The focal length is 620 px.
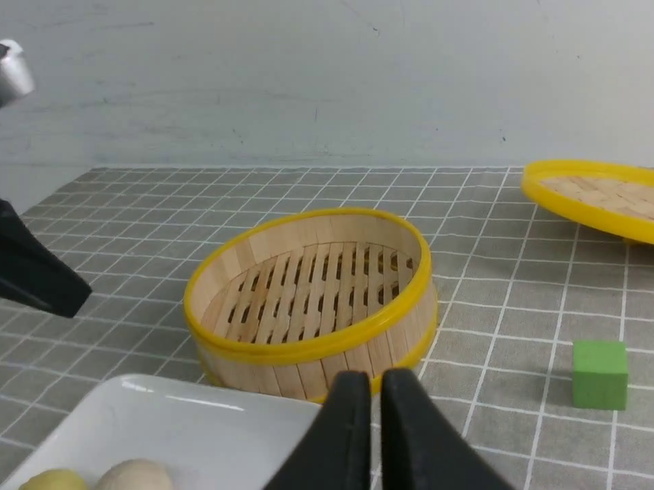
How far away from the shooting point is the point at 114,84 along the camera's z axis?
1.027m

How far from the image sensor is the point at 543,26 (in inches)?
27.67

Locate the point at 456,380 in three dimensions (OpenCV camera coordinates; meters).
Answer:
(0.102, 0.107, 0.482)

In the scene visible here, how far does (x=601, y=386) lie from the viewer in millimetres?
417

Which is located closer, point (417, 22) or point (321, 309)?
point (321, 309)

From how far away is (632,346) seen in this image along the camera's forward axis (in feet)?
1.557

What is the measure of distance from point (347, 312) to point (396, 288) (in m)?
0.054

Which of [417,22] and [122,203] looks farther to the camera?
[122,203]

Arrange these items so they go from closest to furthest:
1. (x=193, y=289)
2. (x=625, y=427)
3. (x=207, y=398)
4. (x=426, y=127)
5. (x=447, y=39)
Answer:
(x=625, y=427), (x=207, y=398), (x=193, y=289), (x=447, y=39), (x=426, y=127)

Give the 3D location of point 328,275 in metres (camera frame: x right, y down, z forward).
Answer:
(0.001, 0.030, 0.607)

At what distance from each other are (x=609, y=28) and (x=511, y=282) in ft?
1.049

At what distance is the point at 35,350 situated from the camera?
0.647m

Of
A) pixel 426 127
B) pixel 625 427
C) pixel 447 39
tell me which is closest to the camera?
pixel 625 427

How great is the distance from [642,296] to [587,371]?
14.7 cm

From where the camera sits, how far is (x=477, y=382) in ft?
1.560

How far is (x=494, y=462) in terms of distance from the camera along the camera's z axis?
0.408 metres

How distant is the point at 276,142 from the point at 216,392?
0.531 meters

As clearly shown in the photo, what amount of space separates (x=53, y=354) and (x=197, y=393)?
21.3 cm

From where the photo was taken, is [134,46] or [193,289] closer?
[193,289]

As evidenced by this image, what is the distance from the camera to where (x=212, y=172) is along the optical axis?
989 millimetres

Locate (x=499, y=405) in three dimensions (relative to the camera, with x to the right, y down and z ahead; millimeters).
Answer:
(127, 118, 450)

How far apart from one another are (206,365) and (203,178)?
501 mm

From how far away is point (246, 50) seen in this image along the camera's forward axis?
2.921 feet
